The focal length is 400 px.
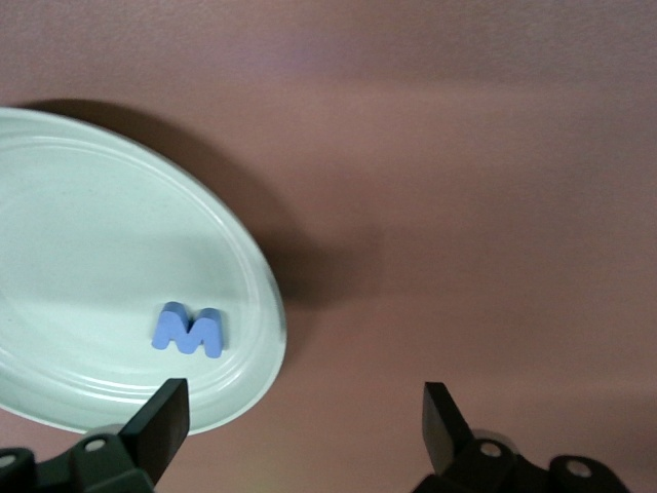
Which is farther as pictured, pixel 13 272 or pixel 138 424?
pixel 13 272

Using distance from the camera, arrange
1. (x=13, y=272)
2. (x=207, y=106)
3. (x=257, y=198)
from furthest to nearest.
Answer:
(x=13, y=272) > (x=257, y=198) > (x=207, y=106)

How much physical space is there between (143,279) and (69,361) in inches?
3.36

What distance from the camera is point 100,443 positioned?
0.105m

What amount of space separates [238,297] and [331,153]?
91 millimetres

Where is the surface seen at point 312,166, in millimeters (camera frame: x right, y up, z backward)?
(-9, 37, -177)

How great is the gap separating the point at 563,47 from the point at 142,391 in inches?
11.17

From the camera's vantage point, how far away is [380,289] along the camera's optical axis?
214 mm

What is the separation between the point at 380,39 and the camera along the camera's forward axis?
149 mm

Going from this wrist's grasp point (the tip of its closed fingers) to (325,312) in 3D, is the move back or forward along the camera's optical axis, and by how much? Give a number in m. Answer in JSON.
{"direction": "forward", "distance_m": 0.059}

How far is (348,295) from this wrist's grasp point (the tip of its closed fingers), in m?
0.068

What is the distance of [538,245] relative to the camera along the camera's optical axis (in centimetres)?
19.9

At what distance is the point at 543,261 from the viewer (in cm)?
20.4

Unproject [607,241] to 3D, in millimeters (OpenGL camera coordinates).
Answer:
(138, 5, -197)

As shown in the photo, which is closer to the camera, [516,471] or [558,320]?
[516,471]

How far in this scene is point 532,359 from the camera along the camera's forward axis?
0.799 ft

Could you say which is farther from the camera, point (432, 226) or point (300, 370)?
point (300, 370)

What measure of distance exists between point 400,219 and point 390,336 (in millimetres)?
78

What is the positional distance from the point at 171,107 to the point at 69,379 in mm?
188

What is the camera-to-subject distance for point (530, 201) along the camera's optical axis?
7.31 inches

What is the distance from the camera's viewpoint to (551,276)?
20.9cm

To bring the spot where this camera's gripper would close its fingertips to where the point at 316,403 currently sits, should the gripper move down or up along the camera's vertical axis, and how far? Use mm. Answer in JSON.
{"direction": "down", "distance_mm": 40}

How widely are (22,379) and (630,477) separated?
445 mm

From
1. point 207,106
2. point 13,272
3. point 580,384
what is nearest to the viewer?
point 207,106

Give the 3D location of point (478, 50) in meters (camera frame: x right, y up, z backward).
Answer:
(0.056, 0.077, -0.151)

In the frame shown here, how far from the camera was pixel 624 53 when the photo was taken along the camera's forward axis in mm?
152

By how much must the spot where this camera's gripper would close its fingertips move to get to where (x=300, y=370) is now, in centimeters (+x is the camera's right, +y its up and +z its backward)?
(-0.9, -1.3, -8.5)
